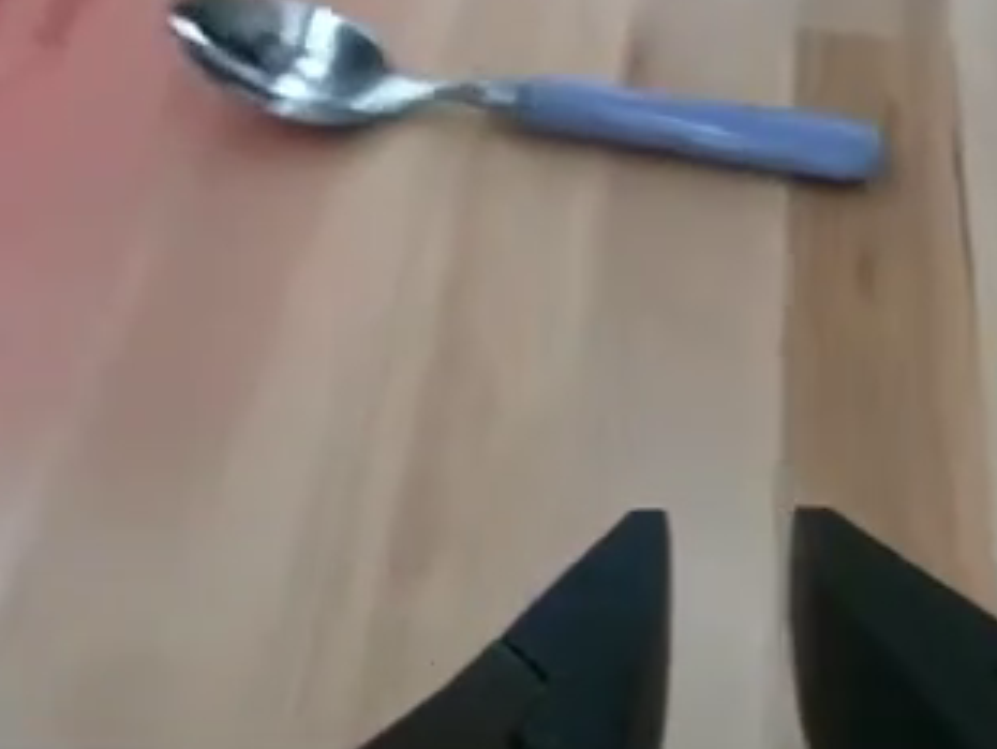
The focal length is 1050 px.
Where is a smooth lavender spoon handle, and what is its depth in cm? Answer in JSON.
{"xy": [792, 143], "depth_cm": 24.5}
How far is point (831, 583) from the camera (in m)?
0.09
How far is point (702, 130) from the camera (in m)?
0.24
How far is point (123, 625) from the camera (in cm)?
17.7
